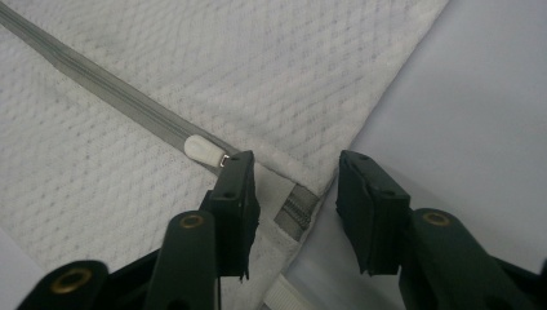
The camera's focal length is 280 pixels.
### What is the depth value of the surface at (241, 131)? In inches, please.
~4.9 inches

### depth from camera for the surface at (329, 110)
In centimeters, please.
~12.7 centimeters

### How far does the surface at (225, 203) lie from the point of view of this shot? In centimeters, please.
~7.0 centimeters

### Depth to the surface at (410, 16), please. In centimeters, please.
~12.8 centimeters

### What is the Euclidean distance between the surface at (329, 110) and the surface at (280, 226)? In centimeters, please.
~5.6 centimeters

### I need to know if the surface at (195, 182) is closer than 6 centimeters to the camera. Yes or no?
no

